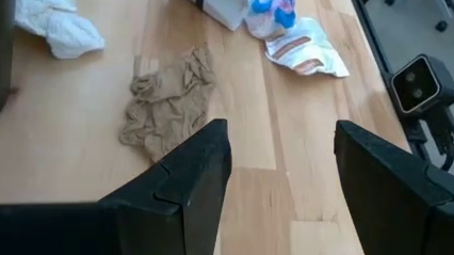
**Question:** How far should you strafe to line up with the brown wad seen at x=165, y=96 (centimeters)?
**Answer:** 7.0 centimeters to the left.

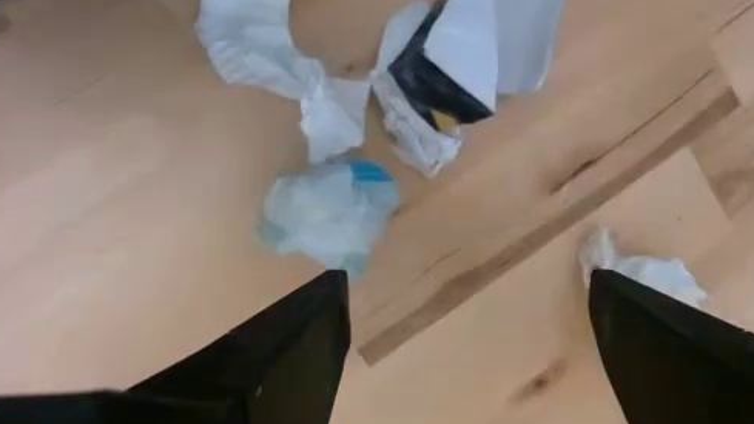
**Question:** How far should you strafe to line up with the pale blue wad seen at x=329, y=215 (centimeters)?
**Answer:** 4.4 centimeters to the left.

